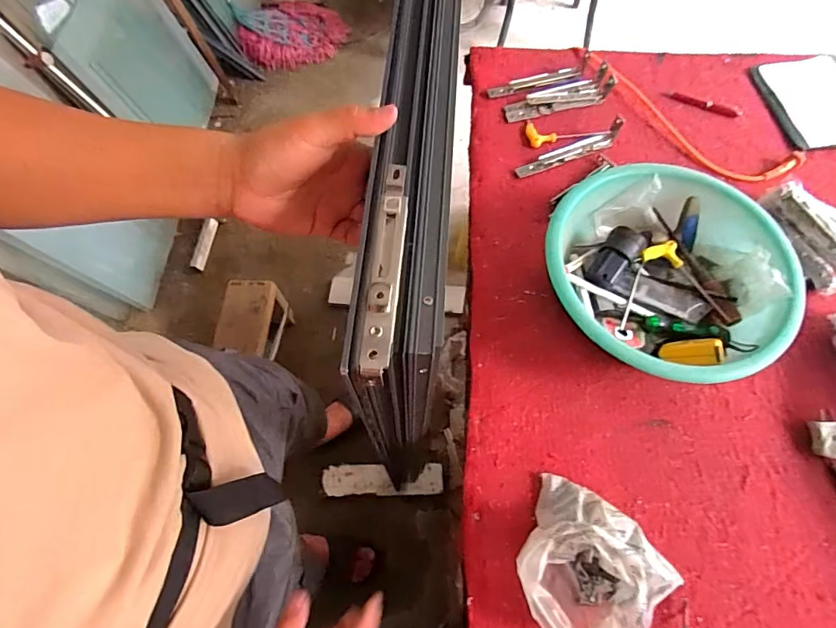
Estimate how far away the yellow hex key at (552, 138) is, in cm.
83.6
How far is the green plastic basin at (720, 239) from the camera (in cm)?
65.6
